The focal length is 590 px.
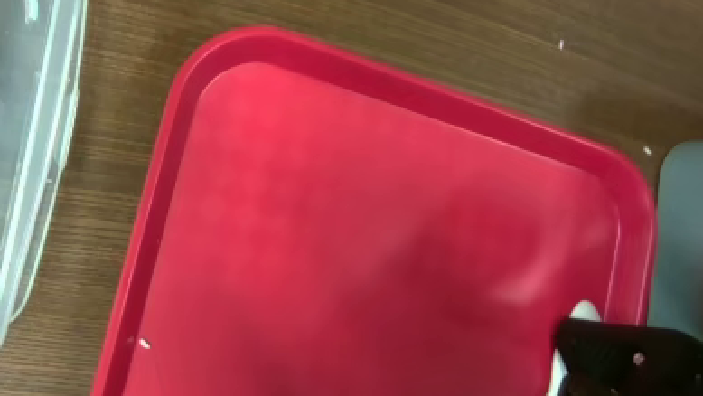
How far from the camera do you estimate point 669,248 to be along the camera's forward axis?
1.287 feet

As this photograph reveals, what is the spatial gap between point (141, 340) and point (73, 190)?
0.077 m

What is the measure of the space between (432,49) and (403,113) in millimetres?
44

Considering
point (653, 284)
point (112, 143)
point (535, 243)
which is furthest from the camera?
point (653, 284)

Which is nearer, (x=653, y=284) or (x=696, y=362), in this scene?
(x=696, y=362)

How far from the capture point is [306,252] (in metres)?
0.299

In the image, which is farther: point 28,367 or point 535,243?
point 535,243

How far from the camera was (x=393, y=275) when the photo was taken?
1.045ft

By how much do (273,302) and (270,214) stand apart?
0.044 m

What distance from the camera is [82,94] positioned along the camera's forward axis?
0.259 meters

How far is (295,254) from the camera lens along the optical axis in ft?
0.973

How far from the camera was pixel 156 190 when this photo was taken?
0.258m

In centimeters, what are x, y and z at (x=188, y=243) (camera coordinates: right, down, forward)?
(-7.8, 2.2, 27.4)

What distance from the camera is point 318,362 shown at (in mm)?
299

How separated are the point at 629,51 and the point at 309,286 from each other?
261 millimetres

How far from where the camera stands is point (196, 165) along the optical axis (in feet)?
0.908

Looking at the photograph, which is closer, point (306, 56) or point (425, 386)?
point (306, 56)

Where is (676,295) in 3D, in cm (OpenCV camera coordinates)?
(19.5, 5.9, 38.2)

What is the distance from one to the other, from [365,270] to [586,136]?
17.0cm

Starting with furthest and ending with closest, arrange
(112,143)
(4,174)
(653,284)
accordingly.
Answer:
(653,284) > (112,143) > (4,174)

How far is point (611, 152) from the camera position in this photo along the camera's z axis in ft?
1.206

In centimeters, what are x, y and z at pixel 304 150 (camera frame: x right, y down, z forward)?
(-2.5, -2.4, 30.0)

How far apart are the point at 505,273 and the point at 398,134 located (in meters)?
0.102
